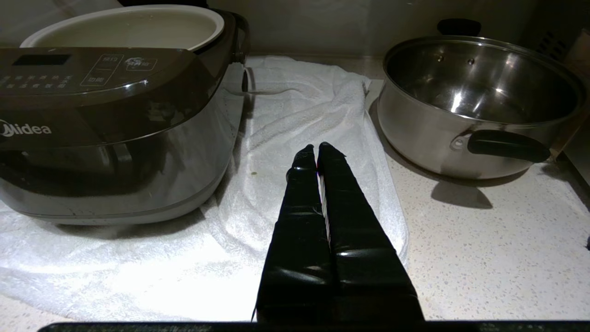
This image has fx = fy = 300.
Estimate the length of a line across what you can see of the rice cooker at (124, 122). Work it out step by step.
True size ~ 17.0 cm
Endpoints: (124, 47), (124, 223)
Size in pixels = 223 - 47 = 176 px
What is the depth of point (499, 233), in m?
0.354
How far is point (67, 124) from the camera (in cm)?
22.1
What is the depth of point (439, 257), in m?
0.335
